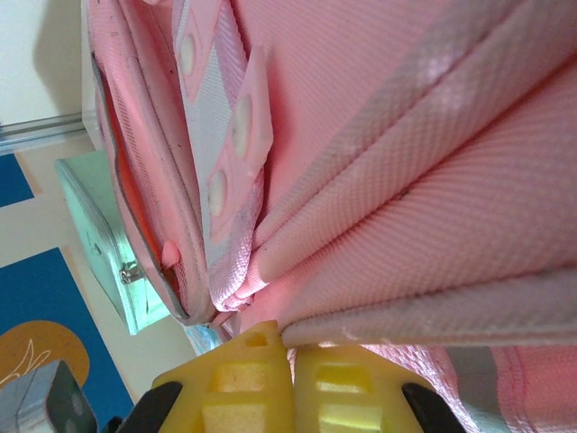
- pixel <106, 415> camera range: 0.630 m
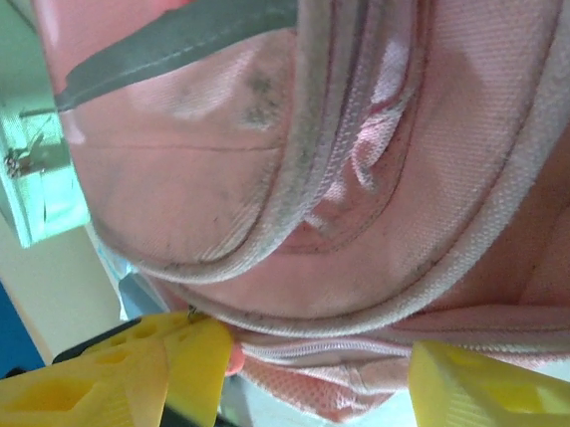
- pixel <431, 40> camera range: 0.082 m
